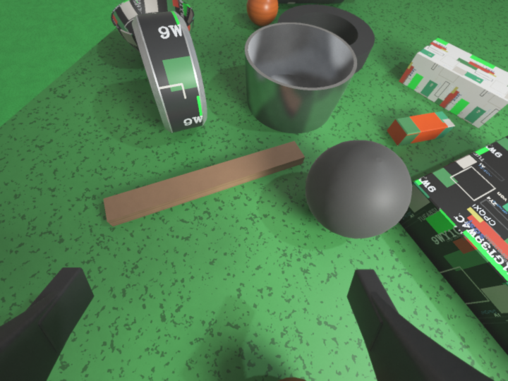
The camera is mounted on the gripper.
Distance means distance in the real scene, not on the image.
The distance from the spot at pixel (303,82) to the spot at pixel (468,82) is 15.8 cm.
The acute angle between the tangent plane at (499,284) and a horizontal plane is 90 deg.
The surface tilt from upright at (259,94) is 5 deg.
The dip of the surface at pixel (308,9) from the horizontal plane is 1 deg.
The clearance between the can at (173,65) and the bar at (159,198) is 3.6 cm.
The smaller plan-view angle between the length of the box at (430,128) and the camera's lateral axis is 15 deg.
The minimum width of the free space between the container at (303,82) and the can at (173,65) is 4.4 cm.
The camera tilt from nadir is 30 deg.
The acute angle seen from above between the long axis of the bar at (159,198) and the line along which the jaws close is 23 deg.
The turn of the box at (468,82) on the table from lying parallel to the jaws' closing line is 47 deg.
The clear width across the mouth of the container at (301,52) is 9.2 cm.
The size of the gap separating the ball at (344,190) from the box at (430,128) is 6.8 cm.
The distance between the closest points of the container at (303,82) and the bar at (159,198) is 1.7 cm.
